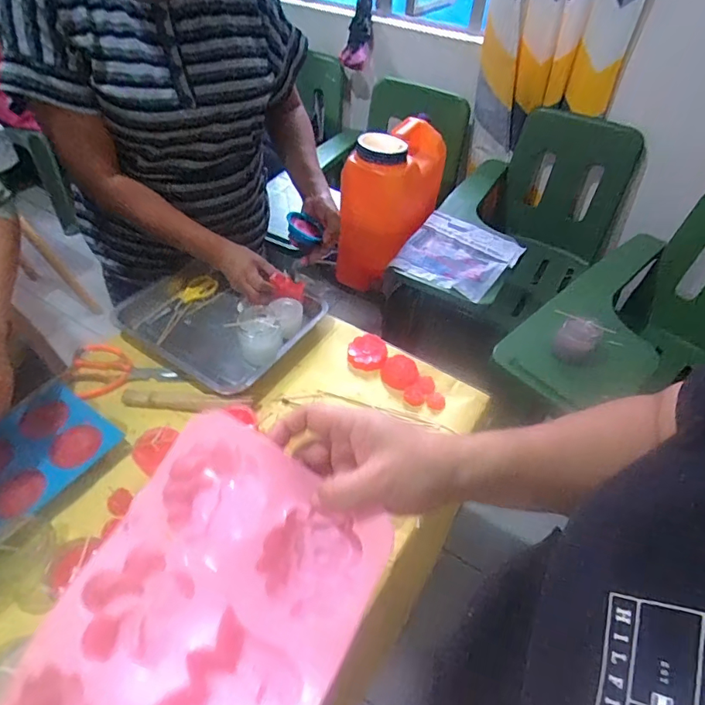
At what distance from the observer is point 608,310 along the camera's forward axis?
0.979 metres

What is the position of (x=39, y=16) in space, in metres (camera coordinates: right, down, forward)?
(-0.380, -0.409, 0.579)

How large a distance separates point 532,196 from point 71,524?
1404mm

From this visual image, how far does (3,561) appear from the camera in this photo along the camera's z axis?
20.67 inches

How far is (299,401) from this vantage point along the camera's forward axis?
0.738m

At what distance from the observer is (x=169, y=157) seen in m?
0.752

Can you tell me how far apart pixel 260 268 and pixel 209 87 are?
0.914ft

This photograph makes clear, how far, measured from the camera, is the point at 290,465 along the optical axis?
0.315 metres

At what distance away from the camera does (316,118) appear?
1555 millimetres

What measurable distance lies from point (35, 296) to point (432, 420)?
1696 mm

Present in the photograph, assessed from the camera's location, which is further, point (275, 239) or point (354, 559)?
point (275, 239)

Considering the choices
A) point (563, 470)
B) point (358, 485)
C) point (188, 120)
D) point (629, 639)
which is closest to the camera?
point (629, 639)

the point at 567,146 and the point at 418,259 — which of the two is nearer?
the point at 418,259

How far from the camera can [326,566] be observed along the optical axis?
0.311 metres

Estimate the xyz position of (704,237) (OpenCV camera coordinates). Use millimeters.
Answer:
(811, -265, 1044)

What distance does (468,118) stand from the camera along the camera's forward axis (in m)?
1.356

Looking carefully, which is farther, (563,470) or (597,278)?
(597,278)

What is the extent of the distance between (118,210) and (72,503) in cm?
44.5

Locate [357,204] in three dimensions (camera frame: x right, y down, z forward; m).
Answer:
(0.013, -0.366, 1.153)

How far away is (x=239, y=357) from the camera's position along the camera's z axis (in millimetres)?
794

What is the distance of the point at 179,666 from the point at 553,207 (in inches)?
60.38

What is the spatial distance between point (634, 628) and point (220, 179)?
2.756 ft

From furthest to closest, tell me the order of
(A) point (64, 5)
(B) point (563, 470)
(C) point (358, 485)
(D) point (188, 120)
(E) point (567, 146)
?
(E) point (567, 146) > (D) point (188, 120) > (A) point (64, 5) > (B) point (563, 470) > (C) point (358, 485)
